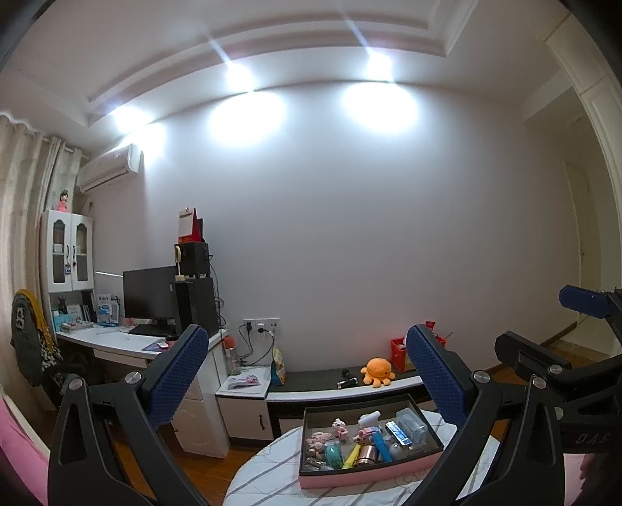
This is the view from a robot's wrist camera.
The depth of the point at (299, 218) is 1.5 meters.
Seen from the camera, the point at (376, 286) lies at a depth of 1.5 meters.
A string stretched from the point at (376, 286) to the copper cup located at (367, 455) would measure 1.2 meters.
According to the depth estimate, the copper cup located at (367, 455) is 0.3 meters from the camera.
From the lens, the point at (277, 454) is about 0.4 meters away.
